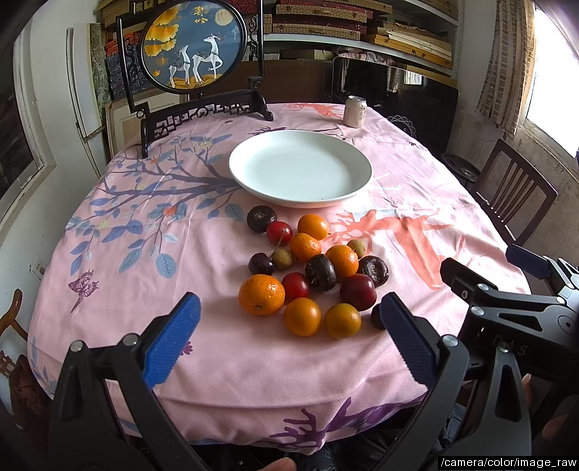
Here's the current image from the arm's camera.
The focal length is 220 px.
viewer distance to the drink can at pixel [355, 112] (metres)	0.56
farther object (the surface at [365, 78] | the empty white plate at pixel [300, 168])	surface at [365, 78]
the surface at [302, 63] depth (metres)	1.02
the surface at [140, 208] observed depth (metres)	0.33
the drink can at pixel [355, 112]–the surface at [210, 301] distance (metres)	0.60
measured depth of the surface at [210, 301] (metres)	0.23
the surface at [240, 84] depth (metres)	1.07
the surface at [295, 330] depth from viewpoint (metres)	0.19
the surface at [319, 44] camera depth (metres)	1.03
